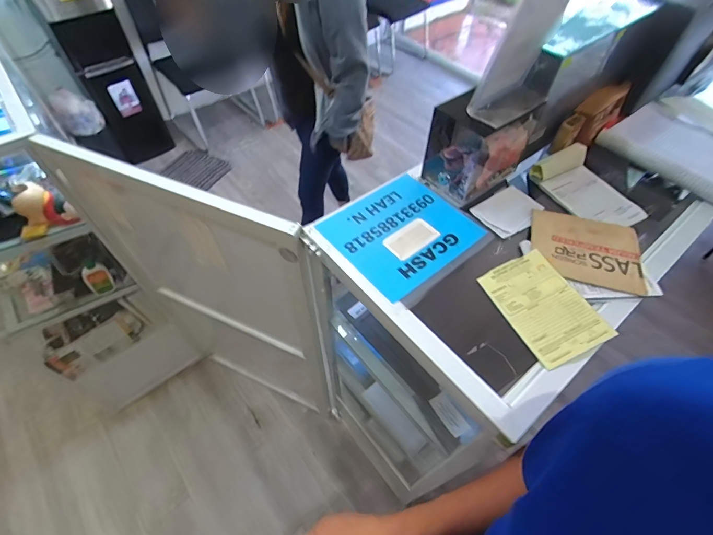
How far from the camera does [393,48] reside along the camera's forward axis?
248.7 cm

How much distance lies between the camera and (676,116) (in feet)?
2.47

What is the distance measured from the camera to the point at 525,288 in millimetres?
504

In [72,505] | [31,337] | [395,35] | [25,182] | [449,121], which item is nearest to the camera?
[449,121]

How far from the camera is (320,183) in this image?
1.45m

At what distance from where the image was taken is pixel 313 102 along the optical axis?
119.6 centimetres

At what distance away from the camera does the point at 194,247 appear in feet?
2.49

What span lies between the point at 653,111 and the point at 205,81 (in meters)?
1.78

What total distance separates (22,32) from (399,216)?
6.896 feet

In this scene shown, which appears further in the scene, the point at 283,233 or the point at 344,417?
the point at 344,417

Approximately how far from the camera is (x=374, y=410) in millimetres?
899

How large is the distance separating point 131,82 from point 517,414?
227.9 cm

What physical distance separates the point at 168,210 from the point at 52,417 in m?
1.25

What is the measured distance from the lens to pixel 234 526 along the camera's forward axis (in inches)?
46.78

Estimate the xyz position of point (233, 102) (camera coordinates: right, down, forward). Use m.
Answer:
(-0.821, -1.102, 2.418)

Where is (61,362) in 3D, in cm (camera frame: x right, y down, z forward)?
(-87.9, 28.2, 107.7)

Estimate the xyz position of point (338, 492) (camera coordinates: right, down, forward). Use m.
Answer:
(-0.063, 0.773, 1.240)

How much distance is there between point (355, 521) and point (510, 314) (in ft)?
1.02

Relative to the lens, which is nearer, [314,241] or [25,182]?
[314,241]

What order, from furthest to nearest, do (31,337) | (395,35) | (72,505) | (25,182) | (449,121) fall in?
(395,35) > (31,337) > (72,505) > (25,182) > (449,121)

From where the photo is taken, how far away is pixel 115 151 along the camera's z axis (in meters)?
1.97

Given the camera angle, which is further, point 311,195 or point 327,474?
point 311,195

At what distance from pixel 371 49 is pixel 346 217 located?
2264mm
